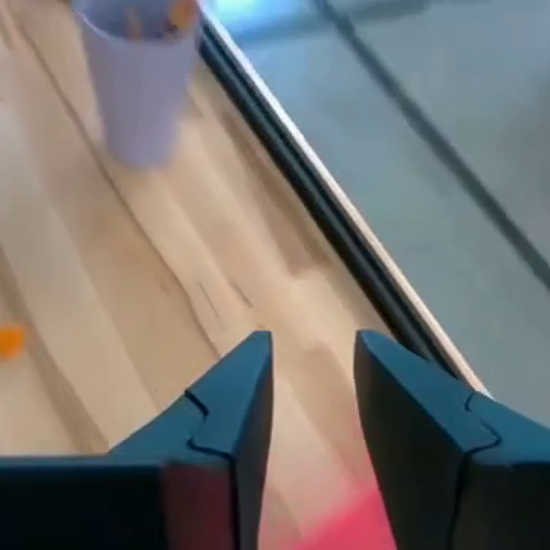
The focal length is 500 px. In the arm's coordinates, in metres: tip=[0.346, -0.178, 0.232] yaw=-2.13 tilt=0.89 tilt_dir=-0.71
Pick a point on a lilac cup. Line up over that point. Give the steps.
Lilac cup: pixel (142, 66)
Spot straight below the gripper: (224, 484)
Error right in the image ~ -0.073 m
Error up in the image ~ 0.224 m
Image right, in the arm's axes = (cos(yaw), sin(yaw)) = (cos(-2.13), sin(-2.13)) = (-0.531, -0.848)
Image up, in the arm's axes = (-sin(yaw), cos(yaw)) = (0.848, -0.531)
Move = error right * image right + error up * image up = -0.073 * (-0.531, -0.848) + 0.224 * (0.848, -0.531) = (0.229, -0.057) m
Target = tip + move = (0.346, -0.178) + (0.229, -0.057) = (0.575, -0.235) m
Length of the move = sqrt(0.229**2 + (-0.057)**2) = 0.236 m
Lined up before moving (within 0.02 m)? 0.236 >= 0.02, so no
